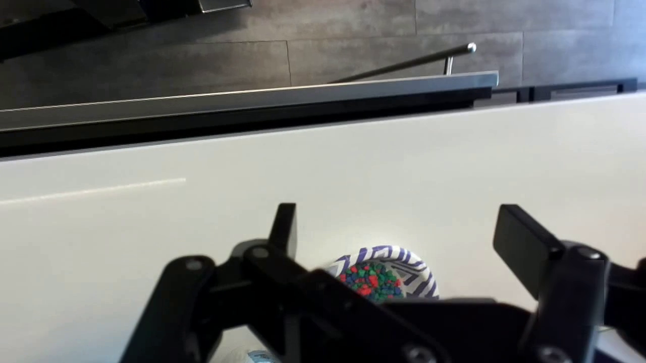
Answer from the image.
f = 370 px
Pixel (302, 56) and the plate at (420, 277) differ in depth, and the closer of them is the plate at (420, 277).
Seen from the camera, pixel (425, 36) lies further off than pixel (446, 114) by about 33 inches.
In this image, the depth of pixel (372, 170) is roughly 15 inches.
From the viewpoint of this photo, pixel (338, 193) is 15 inches away.
Going straight from pixel (302, 56) to pixel (372, 170) covers 35 inches.
Pixel (583, 34) sits 54 inches from the camera.
